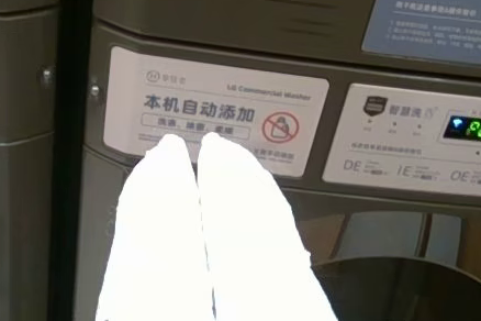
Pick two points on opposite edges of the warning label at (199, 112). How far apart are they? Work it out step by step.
Real size ≈ 19.5 cm
Edge pixels: (103, 97), (317, 131)
Size in pixels = √((317 − 103)² + (131 − 97)²) = 217 px
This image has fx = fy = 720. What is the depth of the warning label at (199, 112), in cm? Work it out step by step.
Distance = focal length × real size / size in pixels = 720 × 19.5 / 217 = 64.7 cm
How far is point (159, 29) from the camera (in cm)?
60.4
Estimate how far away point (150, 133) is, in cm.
66.4
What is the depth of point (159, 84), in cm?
63.5
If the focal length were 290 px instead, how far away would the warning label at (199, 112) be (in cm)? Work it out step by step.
Distance = focal length × real size / size in pixels = 290 × 19.5 / 217 = 26.1 cm
